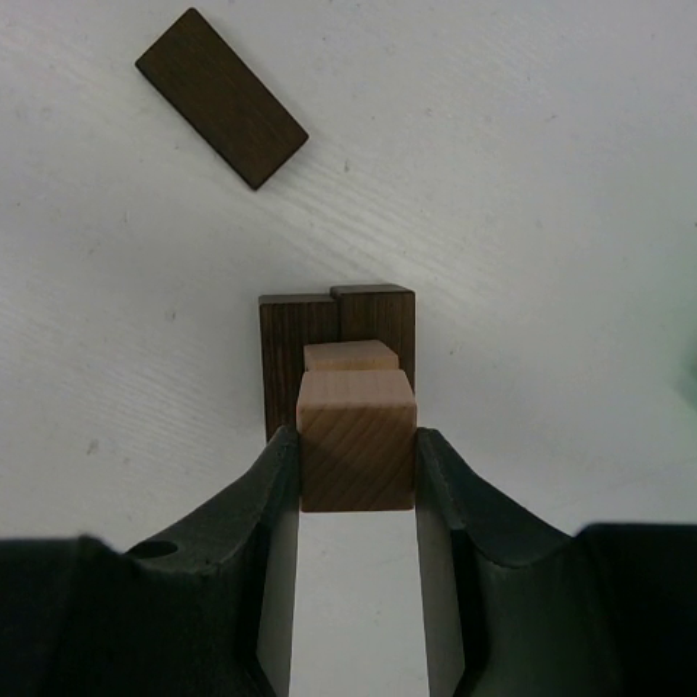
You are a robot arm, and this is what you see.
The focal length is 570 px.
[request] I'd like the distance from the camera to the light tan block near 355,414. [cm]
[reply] 14.0
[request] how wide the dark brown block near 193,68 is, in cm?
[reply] 2.9
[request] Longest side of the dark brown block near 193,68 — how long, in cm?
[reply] 5.9
